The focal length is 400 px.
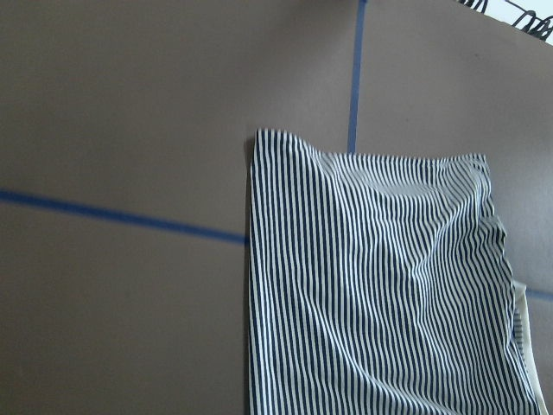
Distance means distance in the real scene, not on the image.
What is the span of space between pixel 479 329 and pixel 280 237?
0.249m

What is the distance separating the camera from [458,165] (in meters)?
0.496

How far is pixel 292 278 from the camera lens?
39.0 centimetres

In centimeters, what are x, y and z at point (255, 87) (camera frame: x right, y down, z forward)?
(-2.3, -12.8, 42.3)

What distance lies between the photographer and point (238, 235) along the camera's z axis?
1.252 feet

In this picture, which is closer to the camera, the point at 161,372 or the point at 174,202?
the point at 161,372

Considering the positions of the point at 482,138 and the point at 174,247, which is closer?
the point at 174,247

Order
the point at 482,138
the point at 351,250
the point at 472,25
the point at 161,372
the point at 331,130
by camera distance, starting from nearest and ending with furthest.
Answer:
the point at 161,372 < the point at 351,250 < the point at 331,130 < the point at 482,138 < the point at 472,25

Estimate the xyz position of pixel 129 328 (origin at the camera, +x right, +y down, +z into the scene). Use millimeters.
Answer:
(-122, 98, 332)

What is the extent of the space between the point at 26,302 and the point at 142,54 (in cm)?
24.3

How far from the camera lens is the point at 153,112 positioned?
14.92 inches

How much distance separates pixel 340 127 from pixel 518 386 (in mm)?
348

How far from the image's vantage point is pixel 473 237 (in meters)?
0.465

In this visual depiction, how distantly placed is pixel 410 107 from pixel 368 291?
234 mm

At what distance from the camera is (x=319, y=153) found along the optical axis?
430mm

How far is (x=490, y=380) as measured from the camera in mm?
434

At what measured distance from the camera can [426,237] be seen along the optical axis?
44.9cm

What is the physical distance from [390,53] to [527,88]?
0.234 meters

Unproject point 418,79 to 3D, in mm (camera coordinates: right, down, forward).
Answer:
(179, -165, 506)

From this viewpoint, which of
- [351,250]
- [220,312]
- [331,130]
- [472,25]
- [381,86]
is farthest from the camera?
[472,25]

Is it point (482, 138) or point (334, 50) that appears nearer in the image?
point (334, 50)

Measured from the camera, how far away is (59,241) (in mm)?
329

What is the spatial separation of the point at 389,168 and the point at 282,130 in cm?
13.3
